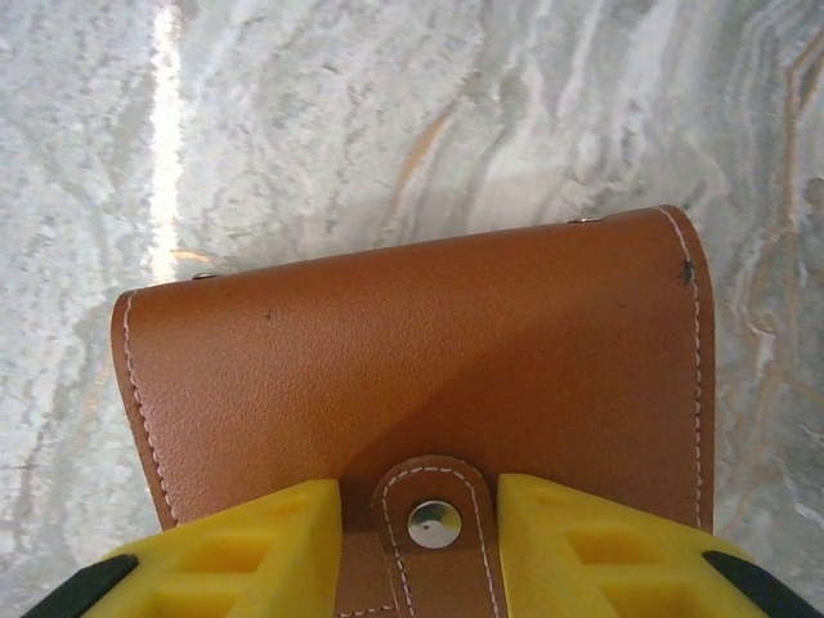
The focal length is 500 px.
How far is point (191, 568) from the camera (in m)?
0.07
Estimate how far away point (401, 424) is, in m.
0.09
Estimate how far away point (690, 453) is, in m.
0.09
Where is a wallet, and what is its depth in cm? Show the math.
Location: (547, 350)
Edge pixels: (147, 476), (713, 391)
Size in pixels = √((713 − 147)² + (476 − 391)²) = 572 px
Real size ≈ 10.2 cm
Distance = focal length × real size ÷ size in pixels = 500 × 10.2 ÷ 572 = 8.9 cm
